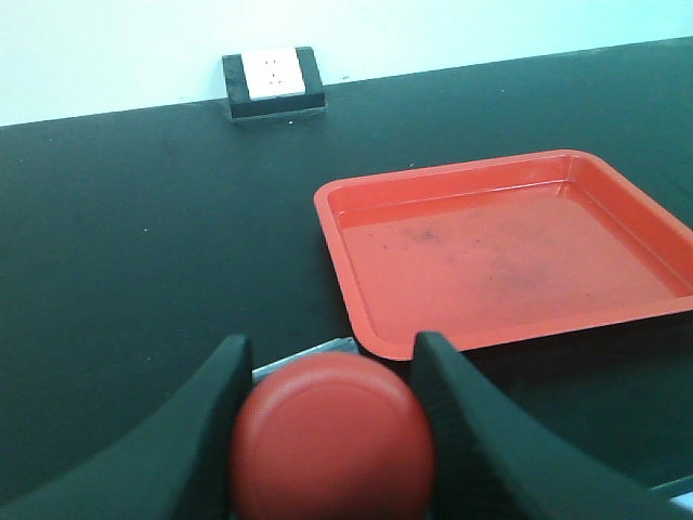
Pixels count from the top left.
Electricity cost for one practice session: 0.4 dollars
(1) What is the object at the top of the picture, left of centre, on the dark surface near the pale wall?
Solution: It is a white power outlet mounted on a black box.
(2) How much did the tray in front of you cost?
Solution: I can't tell its price from the photo.
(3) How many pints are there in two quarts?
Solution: Four pints
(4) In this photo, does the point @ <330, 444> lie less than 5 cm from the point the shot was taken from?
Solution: no
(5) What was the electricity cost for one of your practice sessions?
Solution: 0.4 dollars
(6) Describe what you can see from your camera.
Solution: Your dark gripper is holding a round red object above a black surface, with a shallow red tray to the right and a power outlet near a pale wall at the back.
